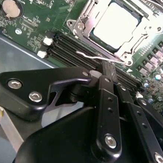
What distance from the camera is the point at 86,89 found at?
0.11 metres

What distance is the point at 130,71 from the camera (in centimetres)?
20.6

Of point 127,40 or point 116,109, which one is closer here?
point 116,109

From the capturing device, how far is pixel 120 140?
0.07 m

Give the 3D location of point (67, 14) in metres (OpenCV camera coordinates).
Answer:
(-0.017, -0.081, 0.177)

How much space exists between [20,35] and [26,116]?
0.16m

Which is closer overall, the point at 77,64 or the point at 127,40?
the point at 127,40

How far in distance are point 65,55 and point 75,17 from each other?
0.05 metres

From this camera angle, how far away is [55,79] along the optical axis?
0.09 m

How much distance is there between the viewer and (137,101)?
112 mm

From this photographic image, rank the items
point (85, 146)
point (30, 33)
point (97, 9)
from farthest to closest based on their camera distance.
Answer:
1. point (30, 33)
2. point (97, 9)
3. point (85, 146)

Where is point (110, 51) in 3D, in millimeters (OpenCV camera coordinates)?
(38, -40, 192)

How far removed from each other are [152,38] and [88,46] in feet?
0.27

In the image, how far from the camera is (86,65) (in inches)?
8.16

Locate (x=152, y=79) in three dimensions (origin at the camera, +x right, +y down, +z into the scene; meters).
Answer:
(0.106, -0.003, 0.209)

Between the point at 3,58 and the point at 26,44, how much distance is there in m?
0.04

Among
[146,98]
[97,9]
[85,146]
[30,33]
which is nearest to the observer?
[85,146]

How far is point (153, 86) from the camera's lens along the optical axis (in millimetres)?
215

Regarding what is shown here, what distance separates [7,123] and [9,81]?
0.067ft

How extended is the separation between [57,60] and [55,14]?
0.06 meters

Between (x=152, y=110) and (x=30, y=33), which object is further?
(x=30, y=33)

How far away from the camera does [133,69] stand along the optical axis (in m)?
0.20

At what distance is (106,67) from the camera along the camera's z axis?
146 millimetres
